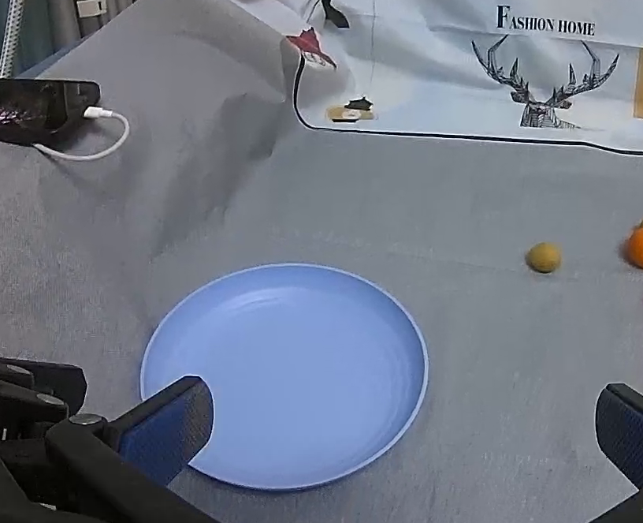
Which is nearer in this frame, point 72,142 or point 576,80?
point 72,142

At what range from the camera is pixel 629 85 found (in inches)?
25.84

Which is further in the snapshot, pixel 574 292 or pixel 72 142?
pixel 574 292

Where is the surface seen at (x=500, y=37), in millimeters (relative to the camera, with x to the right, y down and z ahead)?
(221, -285, 687)

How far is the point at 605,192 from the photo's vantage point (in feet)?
1.856

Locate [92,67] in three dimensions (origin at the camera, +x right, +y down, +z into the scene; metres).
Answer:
(-0.208, -0.168, 0.479)

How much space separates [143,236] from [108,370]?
0.123 m

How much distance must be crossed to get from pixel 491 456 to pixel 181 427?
0.958ft

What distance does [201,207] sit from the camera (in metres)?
0.529

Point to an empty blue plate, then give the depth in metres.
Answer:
(285, 376), 0.418 metres

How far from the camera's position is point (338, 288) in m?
0.465

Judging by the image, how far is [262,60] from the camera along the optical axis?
0.588 meters

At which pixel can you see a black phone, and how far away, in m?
(13, 104), 0.416 m

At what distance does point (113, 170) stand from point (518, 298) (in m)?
0.343

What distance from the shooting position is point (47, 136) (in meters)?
0.394

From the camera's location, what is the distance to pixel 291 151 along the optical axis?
658mm

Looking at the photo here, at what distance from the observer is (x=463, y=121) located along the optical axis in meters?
0.691

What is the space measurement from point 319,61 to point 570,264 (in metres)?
0.362

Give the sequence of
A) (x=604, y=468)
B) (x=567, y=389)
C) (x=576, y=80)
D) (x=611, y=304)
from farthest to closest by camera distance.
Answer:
(x=576, y=80)
(x=611, y=304)
(x=567, y=389)
(x=604, y=468)
